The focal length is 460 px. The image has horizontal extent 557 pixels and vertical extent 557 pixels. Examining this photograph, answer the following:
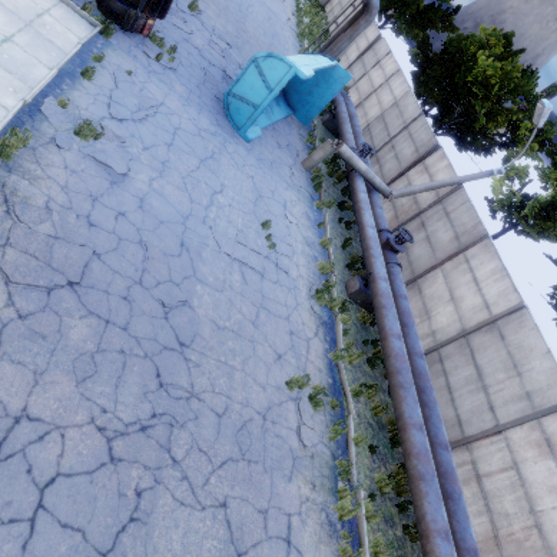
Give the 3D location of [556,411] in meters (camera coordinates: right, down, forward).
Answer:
(6.45, 3.02, 11.28)

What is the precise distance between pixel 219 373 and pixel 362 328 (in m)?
6.19

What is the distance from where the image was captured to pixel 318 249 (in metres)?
14.3

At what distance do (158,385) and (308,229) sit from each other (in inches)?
325

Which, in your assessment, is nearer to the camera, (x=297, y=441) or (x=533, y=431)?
(x=297, y=441)

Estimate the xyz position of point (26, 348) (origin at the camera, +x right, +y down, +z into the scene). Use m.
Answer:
(-3.43, 0.93, 6.23)

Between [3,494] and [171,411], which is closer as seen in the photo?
[3,494]

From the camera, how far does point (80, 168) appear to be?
8.60 m

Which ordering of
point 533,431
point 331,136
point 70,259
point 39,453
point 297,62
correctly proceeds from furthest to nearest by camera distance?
point 331,136 > point 297,62 > point 533,431 > point 70,259 > point 39,453

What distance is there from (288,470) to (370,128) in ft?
65.5

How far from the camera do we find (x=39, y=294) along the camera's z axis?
6740mm

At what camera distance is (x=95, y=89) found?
10.2 m

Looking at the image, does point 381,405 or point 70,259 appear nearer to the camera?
point 70,259

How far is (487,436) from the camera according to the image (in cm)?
1218

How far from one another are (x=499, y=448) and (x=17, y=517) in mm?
10663

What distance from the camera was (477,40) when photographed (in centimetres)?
2180

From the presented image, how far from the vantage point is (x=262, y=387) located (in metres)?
9.31

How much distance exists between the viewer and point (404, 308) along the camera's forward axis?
532 inches

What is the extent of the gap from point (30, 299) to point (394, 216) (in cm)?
1537

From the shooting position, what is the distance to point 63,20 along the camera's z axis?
34.8 ft

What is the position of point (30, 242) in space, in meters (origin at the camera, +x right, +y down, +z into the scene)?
(-3.88, -0.58, 7.02)

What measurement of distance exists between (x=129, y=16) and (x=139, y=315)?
9225mm

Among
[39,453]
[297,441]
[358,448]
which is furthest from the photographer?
[358,448]
